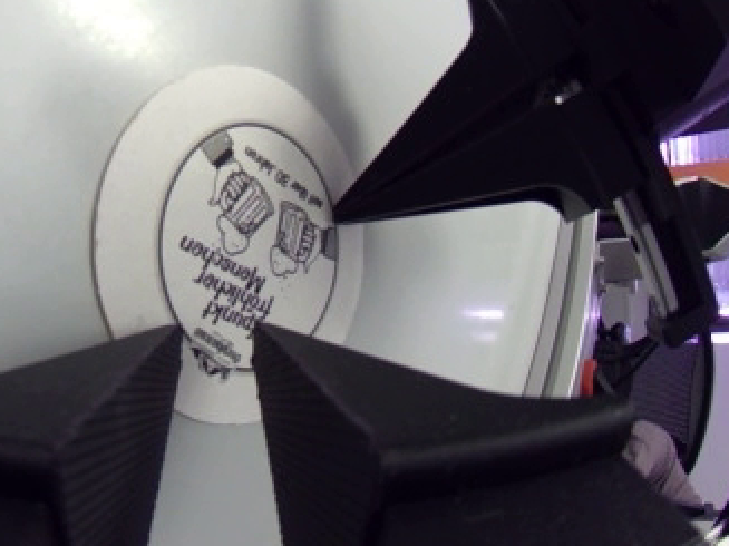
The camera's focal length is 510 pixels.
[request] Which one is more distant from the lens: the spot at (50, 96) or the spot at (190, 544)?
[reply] The spot at (190, 544)
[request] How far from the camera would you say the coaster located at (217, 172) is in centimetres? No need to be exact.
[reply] 13 cm
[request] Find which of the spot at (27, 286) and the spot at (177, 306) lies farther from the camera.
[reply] The spot at (177, 306)
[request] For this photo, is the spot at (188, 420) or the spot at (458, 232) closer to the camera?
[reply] The spot at (188, 420)
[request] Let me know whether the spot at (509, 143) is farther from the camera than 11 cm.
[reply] Yep
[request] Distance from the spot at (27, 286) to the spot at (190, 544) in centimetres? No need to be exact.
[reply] 9 cm
